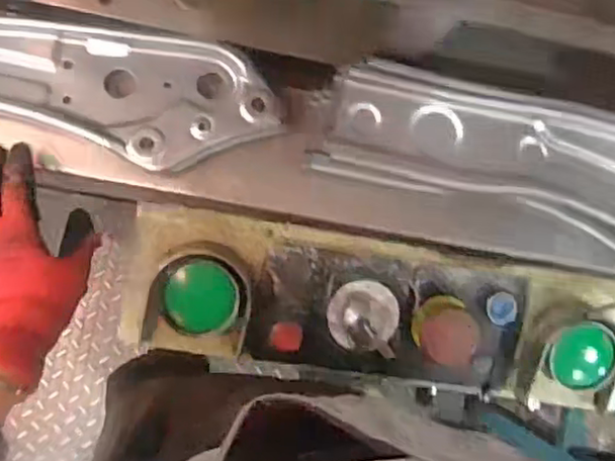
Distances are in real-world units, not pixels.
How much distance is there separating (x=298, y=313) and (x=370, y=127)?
0.667 feet

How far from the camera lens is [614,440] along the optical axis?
1.728 metres

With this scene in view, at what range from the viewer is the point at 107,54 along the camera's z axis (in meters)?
0.573

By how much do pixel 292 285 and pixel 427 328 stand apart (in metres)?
0.138

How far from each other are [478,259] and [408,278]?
0.077m

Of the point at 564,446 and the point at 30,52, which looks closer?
the point at 30,52

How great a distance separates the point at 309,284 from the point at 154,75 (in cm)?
23.5

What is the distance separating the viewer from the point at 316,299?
64.3 cm

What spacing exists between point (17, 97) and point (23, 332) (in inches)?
8.16

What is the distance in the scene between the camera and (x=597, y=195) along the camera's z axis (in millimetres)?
569

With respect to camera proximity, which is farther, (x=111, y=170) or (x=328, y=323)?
(x=328, y=323)

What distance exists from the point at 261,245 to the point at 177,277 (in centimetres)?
10.1

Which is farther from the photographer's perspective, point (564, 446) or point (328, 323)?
point (564, 446)

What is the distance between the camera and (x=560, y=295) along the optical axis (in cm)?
65.2

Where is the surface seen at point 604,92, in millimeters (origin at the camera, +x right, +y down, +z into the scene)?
(259, -121, 578)

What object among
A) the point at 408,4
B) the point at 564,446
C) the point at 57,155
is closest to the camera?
the point at 408,4

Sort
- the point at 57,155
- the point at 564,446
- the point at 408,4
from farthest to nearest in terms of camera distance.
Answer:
1. the point at 564,446
2. the point at 57,155
3. the point at 408,4

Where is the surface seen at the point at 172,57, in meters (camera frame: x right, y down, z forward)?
(-0.116, -0.150, 0.578)

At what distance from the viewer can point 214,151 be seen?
57.6 cm

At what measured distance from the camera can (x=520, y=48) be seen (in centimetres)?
59.1

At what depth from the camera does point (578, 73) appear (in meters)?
0.584

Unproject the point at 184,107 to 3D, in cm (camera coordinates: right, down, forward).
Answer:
(-10.5, -10.5, 57.3)

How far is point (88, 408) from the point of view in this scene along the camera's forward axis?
2.615 ft
